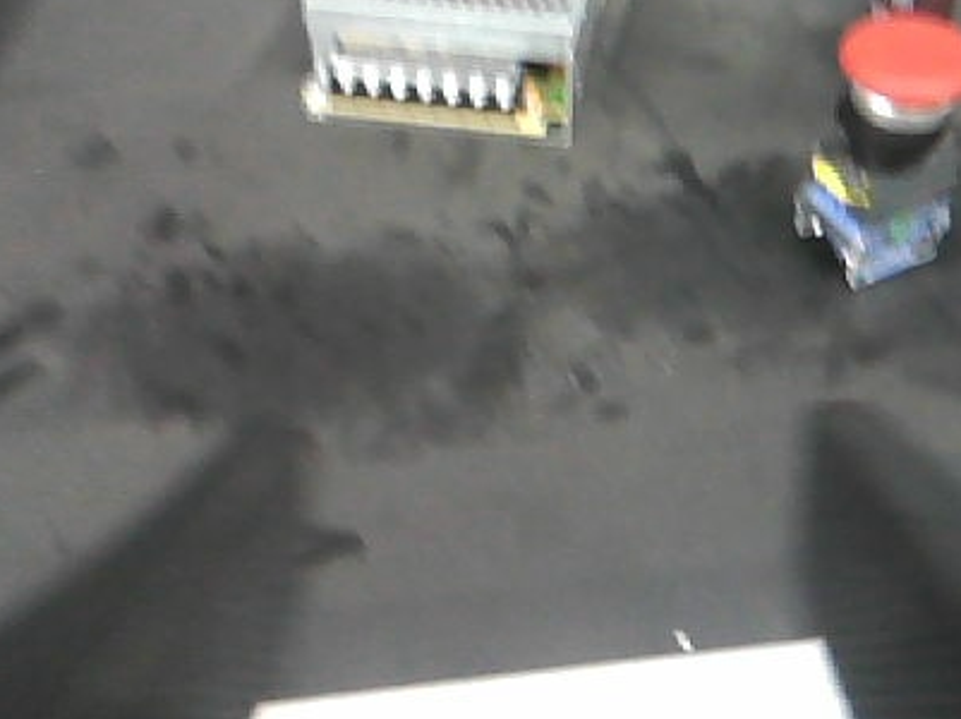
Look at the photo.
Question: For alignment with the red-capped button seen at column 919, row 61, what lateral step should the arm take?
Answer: right by 102 mm

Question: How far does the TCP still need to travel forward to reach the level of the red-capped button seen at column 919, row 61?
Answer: roughly 215 mm

